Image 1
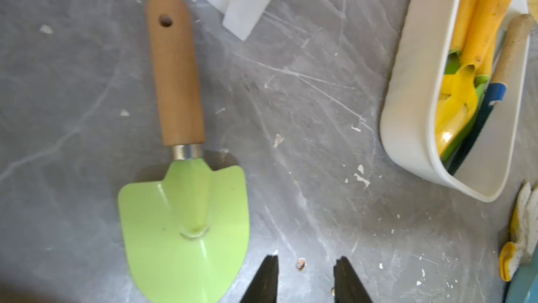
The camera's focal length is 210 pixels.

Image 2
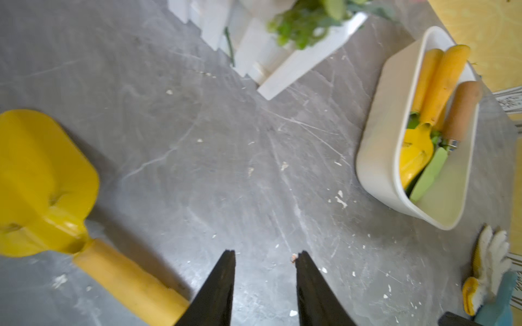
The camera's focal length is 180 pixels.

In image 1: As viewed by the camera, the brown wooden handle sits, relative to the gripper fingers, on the left.
